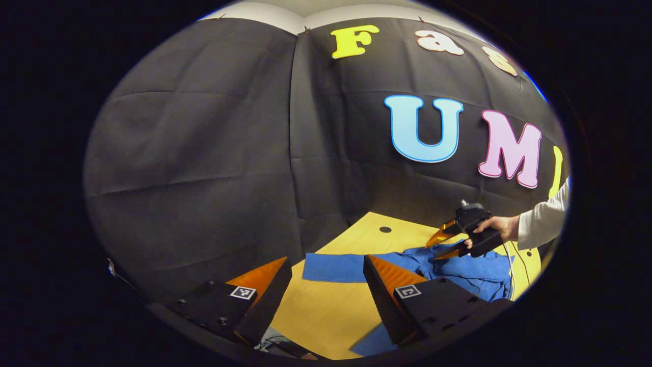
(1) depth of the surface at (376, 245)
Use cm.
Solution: 51.9 cm
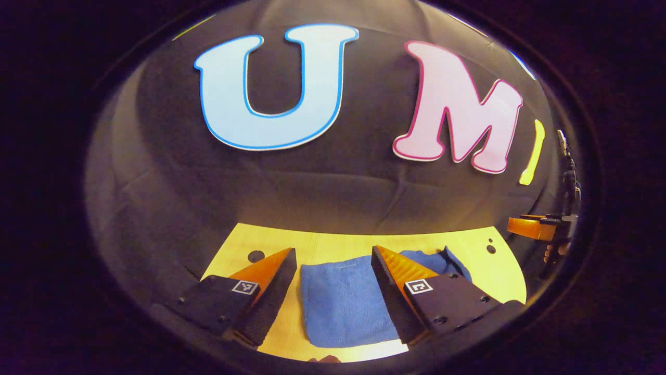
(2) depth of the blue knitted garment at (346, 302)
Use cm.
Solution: 34.1 cm
